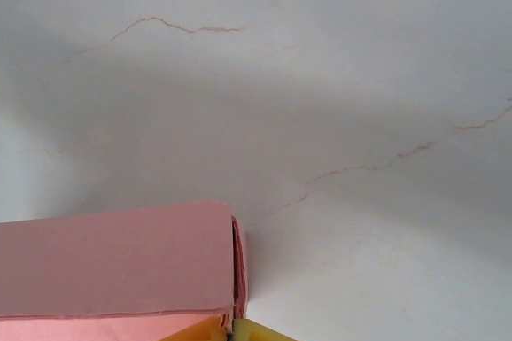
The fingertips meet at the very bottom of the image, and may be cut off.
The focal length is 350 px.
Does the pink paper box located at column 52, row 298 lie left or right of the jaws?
Left
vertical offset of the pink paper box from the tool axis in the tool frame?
16 mm up
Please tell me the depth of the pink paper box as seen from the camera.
About 84 mm
